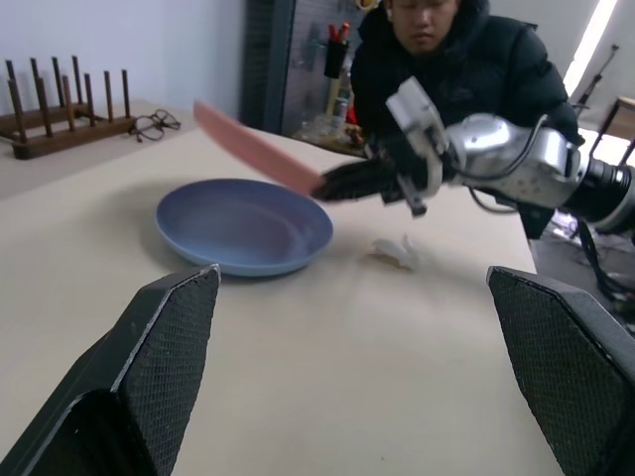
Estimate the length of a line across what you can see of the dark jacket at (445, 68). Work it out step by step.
Physical size ≈ 46.2 cm
Edges: (353, 65), (558, 73)
Apparent size = sqrt((558 - 353)^2 + (73 - 65)^2) = 205 px
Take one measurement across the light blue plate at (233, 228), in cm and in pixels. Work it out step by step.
Physical size ≈ 18.0 cm
Edges: (159, 228), (332, 228)
Apparent size = 332 - 159 = 173 px
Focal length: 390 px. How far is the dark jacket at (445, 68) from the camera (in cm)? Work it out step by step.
Depth = focal length * physical size / apparent size = 390 * 46.2 / 205 = 87.9 cm
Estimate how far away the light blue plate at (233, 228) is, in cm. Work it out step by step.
Depth = focal length * physical size / apparent size = 390 * 18.0 / 173 = 40.6 cm
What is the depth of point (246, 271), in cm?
35.3
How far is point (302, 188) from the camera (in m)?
0.41
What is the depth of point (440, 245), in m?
0.49
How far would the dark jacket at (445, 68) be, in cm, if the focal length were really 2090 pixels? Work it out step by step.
Depth = focal length * physical size / apparent size = 2090 * 46.2 / 205 = 471.0 cm
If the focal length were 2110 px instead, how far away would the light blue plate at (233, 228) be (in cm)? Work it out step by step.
Depth = focal length * physical size / apparent size = 2110 * 18.0 / 173 = 219.5 cm
